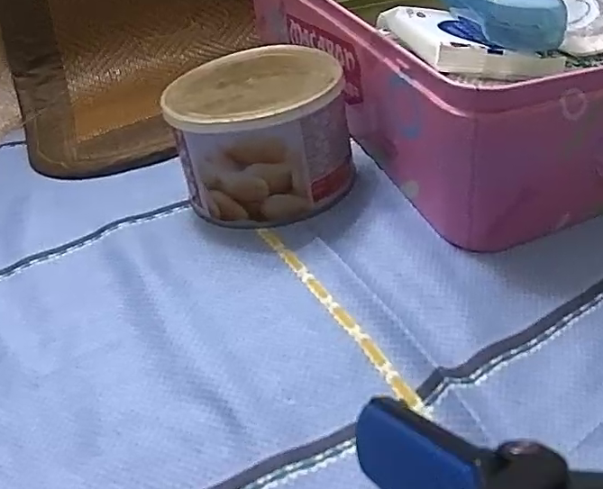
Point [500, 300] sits 24.1cm from the camera.
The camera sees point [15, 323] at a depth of 26.1cm.
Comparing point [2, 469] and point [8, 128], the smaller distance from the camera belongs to point [2, 469].
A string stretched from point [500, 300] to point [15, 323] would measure 19.4cm.
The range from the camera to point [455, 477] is 10.4cm.
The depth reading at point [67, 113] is 42.5cm.
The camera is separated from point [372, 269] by 26.3cm.
